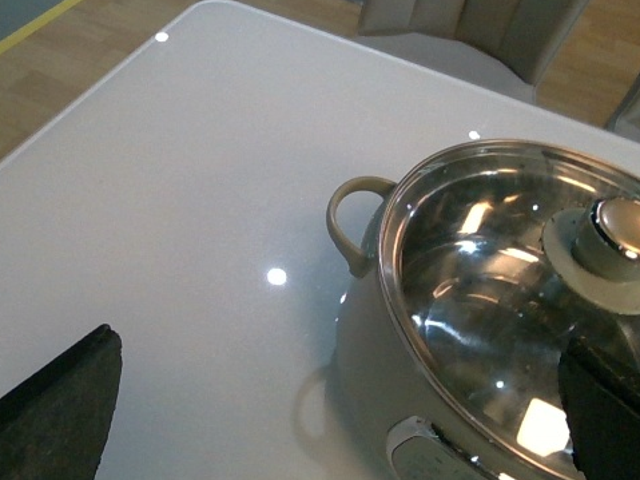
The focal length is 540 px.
Distance between end-effector fingertips and the pot at (425, 388) (mm)?
Answer: 181mm
